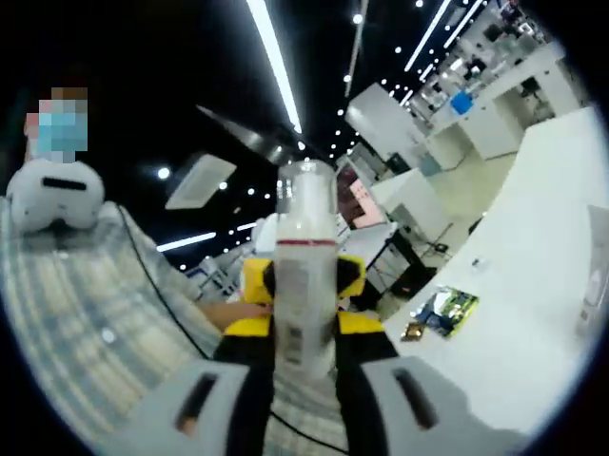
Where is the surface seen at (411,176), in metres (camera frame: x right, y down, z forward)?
(1.047, -0.494, 1.717)

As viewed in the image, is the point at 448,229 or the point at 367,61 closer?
the point at 448,229

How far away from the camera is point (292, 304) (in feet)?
0.294

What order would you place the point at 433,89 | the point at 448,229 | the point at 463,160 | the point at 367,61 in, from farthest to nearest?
the point at 433,89, the point at 367,61, the point at 463,160, the point at 448,229

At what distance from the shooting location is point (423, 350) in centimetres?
30.6

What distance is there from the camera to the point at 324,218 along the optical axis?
0.317ft

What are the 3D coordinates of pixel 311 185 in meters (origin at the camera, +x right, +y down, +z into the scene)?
(0.003, -0.021, 0.099)

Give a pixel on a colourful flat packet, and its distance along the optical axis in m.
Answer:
(440, 312), 0.356 m

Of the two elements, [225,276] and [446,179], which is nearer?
[446,179]

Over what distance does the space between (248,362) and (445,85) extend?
5.400m

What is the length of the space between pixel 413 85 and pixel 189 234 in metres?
7.237

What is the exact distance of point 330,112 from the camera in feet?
13.597

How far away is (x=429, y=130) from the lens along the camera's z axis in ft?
9.268

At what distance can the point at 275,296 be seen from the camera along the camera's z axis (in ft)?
0.313

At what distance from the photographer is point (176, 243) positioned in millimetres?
3762

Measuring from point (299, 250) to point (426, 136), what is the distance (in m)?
3.953

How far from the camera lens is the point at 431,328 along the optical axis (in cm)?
34.0

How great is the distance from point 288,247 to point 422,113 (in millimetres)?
5917
